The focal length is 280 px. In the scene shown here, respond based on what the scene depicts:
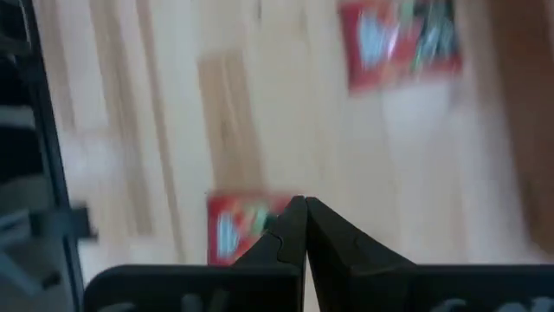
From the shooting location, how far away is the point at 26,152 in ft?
0.802

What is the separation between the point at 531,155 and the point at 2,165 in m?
0.412

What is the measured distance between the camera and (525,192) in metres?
0.183

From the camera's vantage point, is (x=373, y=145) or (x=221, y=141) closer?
(x=373, y=145)

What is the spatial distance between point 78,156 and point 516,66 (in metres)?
0.340

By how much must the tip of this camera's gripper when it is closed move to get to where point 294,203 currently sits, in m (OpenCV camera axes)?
(-0.005, -0.002, -0.008)

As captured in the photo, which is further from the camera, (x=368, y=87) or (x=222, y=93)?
(x=222, y=93)

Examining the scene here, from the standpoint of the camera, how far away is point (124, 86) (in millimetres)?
231

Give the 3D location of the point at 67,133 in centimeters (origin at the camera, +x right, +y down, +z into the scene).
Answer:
(-18.6, -2.1, 24.4)

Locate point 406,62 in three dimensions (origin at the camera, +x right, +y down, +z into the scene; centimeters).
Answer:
(8.7, -6.5, 18.9)

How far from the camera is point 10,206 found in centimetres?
24.7

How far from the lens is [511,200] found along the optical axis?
18.5 centimetres

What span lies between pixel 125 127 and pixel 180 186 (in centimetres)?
6.8

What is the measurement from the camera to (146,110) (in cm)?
22.9

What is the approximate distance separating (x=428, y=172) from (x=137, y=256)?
24.1cm

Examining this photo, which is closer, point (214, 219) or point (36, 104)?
point (214, 219)

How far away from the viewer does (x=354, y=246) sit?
0.220 feet

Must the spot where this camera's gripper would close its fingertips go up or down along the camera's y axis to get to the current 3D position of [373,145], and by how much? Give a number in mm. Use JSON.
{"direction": "up", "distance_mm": 28}

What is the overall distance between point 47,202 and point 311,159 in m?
0.236

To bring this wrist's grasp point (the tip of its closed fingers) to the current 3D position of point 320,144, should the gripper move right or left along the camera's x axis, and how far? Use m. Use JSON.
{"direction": "right", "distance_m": 0.020}

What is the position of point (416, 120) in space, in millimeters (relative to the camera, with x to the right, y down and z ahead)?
(96, -26, 193)

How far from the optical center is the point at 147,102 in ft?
0.749

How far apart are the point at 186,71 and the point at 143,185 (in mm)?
100

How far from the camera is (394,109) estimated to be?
0.195 metres

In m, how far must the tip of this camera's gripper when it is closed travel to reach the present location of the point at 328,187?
0.101
